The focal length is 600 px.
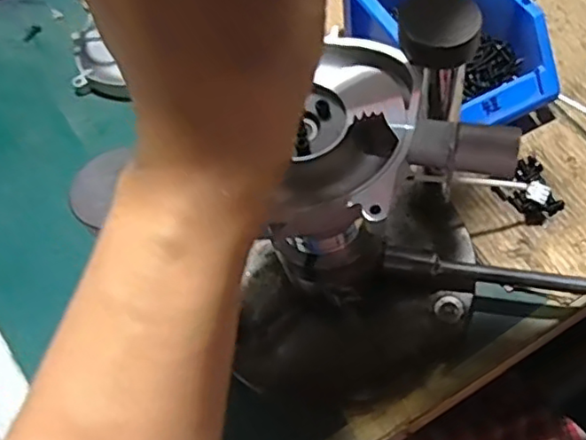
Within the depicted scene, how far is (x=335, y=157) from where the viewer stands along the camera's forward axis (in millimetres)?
291

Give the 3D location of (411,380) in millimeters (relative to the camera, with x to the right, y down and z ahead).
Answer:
(78, 104, 376)

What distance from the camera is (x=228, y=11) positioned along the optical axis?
0.583 ft

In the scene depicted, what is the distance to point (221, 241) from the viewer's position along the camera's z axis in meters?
0.191

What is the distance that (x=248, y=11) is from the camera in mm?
178

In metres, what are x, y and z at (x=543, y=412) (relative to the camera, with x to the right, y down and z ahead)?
(0.235, 0.180, 0.520)

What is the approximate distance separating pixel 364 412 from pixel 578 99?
1.074 feet

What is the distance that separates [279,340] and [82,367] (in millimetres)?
229

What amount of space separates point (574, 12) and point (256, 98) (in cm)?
48.8

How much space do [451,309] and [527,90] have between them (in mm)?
195

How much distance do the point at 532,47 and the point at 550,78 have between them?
0.028 metres

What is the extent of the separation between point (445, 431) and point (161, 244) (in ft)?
1.260

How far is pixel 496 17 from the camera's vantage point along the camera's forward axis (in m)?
0.497

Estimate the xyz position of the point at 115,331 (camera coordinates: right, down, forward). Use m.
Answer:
(-0.048, 0.033, 0.185)

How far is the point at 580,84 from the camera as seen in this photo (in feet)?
1.660

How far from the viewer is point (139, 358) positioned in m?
0.184

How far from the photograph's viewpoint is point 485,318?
40.3 cm

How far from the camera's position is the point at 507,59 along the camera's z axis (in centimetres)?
47.6
